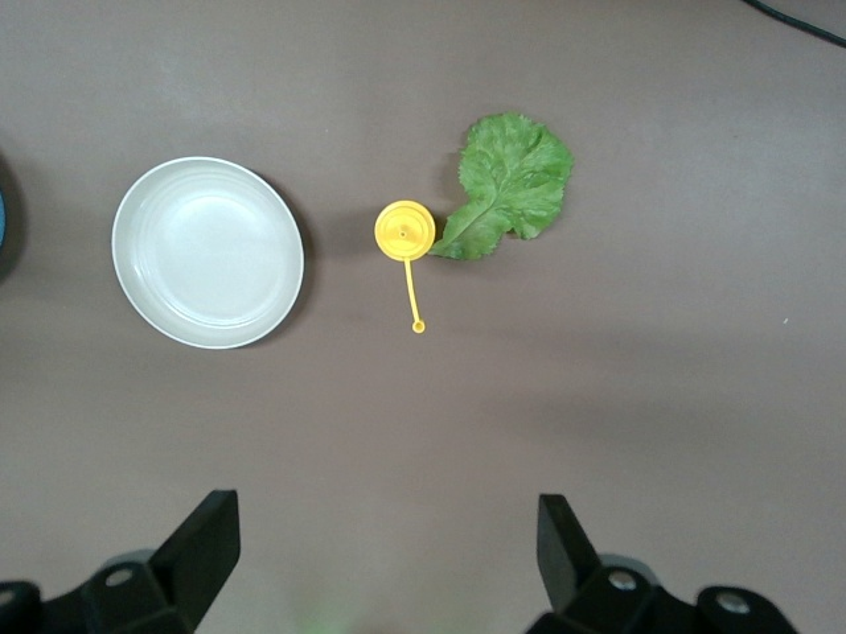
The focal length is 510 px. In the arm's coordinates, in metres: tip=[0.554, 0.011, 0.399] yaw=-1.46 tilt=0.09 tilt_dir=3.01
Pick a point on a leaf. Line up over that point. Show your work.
Leaf: at (516, 165)
Going straight down, the gripper lands at: (420, 300)
Error right in the picture ≈ 0.100 m
Error up in the picture ≈ 0.138 m
Picture right, in the arm's axes = (cos(yaw), sin(yaw)) = (cos(-1.46), sin(-1.46)) = (0.111, -0.994)
Picture up, in the arm's axes = (-sin(yaw), cos(yaw)) = (0.994, 0.111)
Move = error right · picture right + error up · picture up = 0.100 · (0.111, -0.994) + 0.138 · (0.994, 0.111) = (0.148, -0.084) m
Target = tip + move = (0.554, 0.011) + (0.148, -0.084) = (0.702, -0.073) m
Length of the move = √(0.148² + (-0.084)²) = 0.170 m
Lined up before the move (within 0.02 m)? 0.170 ≥ 0.02, so no
